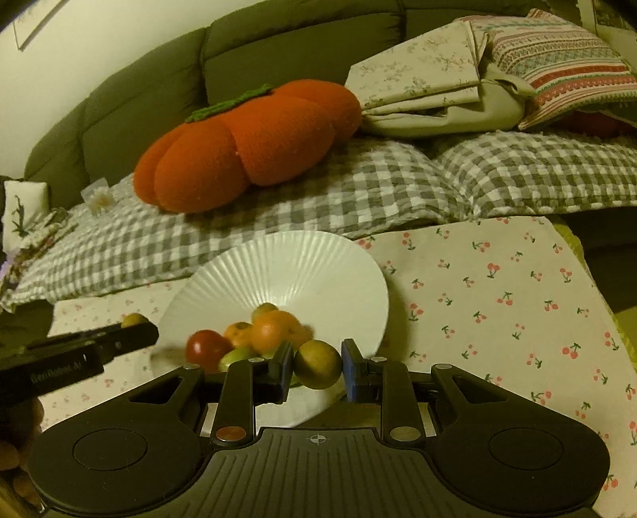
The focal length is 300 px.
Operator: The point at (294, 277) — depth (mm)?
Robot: 290 millimeters
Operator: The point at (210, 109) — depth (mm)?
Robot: 381 millimeters
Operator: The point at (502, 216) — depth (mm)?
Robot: 277 millimeters
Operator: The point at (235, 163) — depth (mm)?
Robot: 312 millimeters
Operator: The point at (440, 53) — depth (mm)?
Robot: 376 millimeters
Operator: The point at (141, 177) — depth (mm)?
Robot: 352 millimeters
